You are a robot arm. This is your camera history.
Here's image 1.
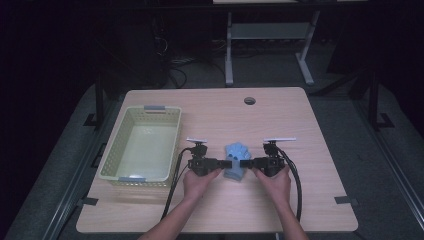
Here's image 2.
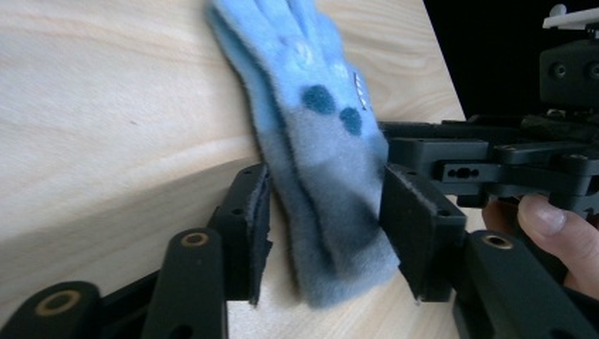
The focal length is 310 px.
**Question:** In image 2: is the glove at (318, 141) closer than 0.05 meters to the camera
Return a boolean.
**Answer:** false

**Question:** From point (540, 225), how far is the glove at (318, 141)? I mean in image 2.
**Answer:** Estimated: 0.102 meters.

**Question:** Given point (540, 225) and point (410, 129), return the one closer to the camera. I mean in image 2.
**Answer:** I'd say point (540, 225).

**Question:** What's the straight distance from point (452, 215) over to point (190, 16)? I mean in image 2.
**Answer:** Estimated: 0.106 meters.

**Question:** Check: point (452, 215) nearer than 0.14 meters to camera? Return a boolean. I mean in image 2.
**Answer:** true

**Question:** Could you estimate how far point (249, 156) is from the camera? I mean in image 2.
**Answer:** I'd estimate 0.113 meters.

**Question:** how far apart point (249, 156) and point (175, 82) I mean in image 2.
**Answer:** My estimate is 0.035 meters.

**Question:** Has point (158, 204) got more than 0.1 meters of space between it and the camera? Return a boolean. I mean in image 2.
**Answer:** false

